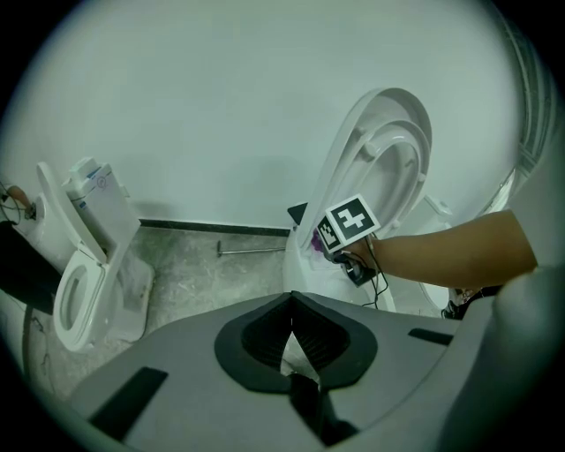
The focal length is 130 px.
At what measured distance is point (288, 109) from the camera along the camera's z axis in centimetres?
45.0

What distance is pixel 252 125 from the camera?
48.6 centimetres

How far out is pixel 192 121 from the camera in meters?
0.42

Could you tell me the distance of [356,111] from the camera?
0.747ft

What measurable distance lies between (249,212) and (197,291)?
0.60 m

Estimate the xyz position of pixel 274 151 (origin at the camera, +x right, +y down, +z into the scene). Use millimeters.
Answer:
(-60, -351, 585)

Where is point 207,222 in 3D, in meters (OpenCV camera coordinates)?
(-0.587, -0.018, 0.902)

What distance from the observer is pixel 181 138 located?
1.520 feet

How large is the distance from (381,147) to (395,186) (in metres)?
0.23

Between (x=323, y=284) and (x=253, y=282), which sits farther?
(x=253, y=282)

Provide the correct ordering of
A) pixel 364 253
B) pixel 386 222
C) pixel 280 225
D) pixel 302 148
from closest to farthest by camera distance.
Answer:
pixel 364 253 < pixel 386 222 < pixel 302 148 < pixel 280 225

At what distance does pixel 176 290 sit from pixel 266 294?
567 millimetres

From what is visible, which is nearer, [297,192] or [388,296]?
[388,296]

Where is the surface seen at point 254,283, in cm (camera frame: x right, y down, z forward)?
(-20.2, 37.0, 79.4)

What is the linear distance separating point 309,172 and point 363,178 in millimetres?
430

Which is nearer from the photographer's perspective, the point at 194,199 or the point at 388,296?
the point at 388,296

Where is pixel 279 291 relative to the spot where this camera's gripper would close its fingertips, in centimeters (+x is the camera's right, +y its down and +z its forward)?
(-5.4, 36.8, 68.6)

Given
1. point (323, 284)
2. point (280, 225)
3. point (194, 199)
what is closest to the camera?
point (323, 284)

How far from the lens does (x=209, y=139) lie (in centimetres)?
49.8

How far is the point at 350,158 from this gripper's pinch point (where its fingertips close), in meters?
0.28

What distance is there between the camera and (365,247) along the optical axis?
22.2cm

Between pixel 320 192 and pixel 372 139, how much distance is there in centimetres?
18.2

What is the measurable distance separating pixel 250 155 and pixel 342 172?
0.48 m

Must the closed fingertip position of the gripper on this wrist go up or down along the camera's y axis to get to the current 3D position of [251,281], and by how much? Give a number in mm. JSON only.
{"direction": "down", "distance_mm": 302}

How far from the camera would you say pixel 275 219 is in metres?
0.94

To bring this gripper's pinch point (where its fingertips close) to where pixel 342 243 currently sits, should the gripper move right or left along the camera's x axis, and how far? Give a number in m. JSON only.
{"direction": "right", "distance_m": 0.078}

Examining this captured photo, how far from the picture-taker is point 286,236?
3.597ft
